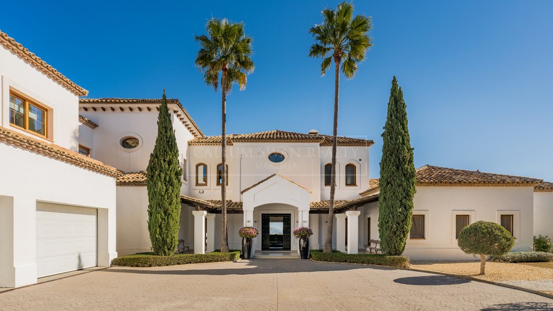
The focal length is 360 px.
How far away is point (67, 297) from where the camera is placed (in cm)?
973

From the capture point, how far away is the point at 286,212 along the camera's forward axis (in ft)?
79.1

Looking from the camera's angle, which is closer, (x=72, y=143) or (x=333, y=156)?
(x=72, y=143)

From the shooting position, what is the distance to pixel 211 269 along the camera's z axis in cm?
1568

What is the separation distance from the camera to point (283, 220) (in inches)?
961

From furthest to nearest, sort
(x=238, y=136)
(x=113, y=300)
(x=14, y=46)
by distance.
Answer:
(x=238, y=136)
(x=14, y=46)
(x=113, y=300)

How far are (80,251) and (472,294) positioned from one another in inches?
549

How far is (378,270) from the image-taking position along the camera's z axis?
49.0 ft

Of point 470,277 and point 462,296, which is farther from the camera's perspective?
point 470,277

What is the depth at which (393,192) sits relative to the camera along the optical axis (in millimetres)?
16969

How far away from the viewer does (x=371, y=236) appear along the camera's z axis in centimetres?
2145

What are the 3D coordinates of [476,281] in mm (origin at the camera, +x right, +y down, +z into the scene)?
(6864, 4348, 12461)

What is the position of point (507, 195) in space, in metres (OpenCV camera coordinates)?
(12.34, 2.14, 19.38)

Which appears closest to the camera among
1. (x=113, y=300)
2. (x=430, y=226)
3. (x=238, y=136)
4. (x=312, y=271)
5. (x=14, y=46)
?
(x=113, y=300)

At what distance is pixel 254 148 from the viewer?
24812 mm

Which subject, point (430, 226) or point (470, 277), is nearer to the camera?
point (470, 277)

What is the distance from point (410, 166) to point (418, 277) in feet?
18.0

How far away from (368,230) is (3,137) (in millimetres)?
19117

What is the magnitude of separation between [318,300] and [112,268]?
9755 millimetres

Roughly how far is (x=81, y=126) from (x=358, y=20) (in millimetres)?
16589

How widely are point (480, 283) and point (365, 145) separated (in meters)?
14.3

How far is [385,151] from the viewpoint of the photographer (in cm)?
1758

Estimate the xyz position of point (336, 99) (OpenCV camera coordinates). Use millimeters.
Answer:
(3219, -2972, 19375)
